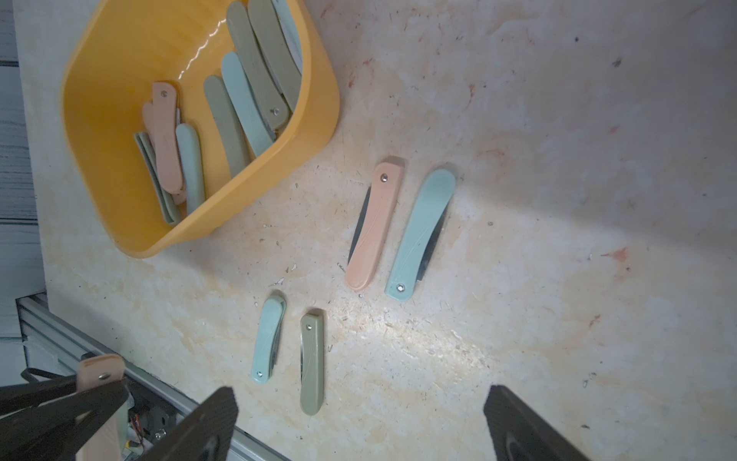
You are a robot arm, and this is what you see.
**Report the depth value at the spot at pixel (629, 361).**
16.4 cm

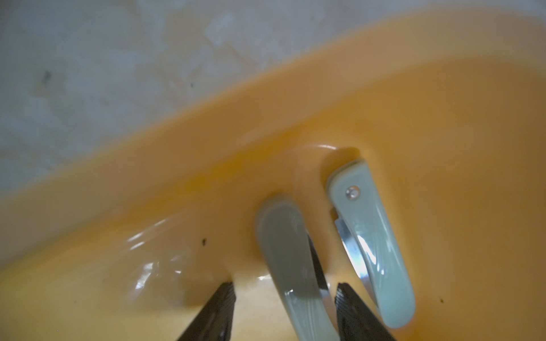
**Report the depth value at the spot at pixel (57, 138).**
6.9 cm

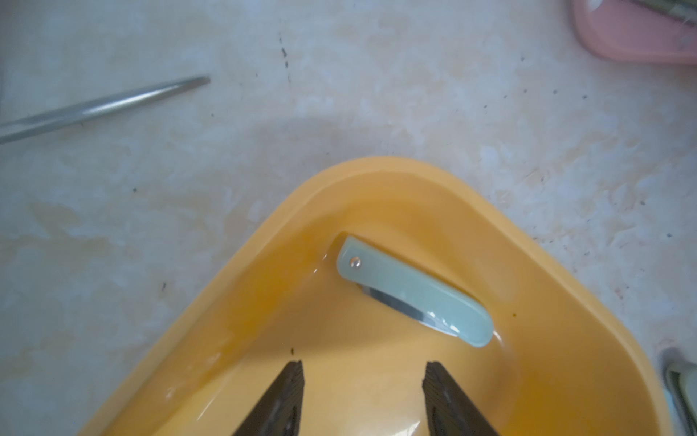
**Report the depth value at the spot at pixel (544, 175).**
13.6 cm

